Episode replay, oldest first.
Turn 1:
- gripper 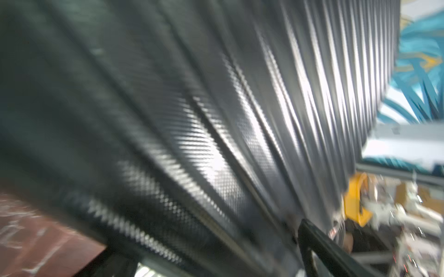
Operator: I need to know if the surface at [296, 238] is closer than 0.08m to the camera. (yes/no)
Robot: No
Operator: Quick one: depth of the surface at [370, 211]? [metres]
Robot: 0.731m
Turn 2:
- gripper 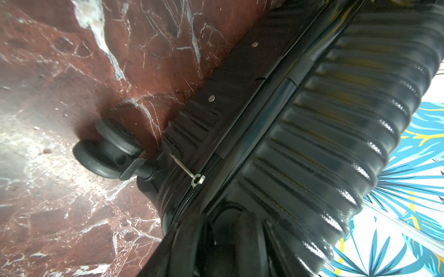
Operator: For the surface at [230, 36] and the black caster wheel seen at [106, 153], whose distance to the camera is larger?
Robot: The surface at [230, 36]
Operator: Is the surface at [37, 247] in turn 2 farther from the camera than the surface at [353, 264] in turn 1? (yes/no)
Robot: Yes
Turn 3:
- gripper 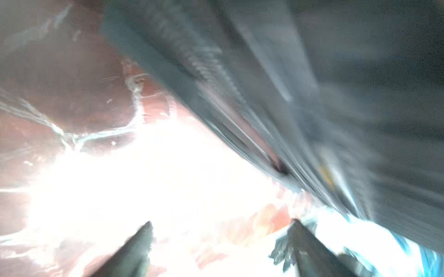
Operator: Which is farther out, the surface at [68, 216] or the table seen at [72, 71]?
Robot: The surface at [68, 216]
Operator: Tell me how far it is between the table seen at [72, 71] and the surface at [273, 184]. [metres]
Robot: 0.261m
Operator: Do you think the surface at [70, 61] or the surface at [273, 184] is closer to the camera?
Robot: The surface at [70, 61]
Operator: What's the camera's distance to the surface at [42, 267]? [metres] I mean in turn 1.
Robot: 0.181m
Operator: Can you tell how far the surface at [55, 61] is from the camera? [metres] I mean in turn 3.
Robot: 0.086m
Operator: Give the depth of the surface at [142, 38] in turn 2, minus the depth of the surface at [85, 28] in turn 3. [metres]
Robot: 0.083m
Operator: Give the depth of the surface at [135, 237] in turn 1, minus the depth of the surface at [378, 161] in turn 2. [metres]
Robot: -0.049m
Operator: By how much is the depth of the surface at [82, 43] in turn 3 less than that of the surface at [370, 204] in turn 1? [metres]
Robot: 0.620m
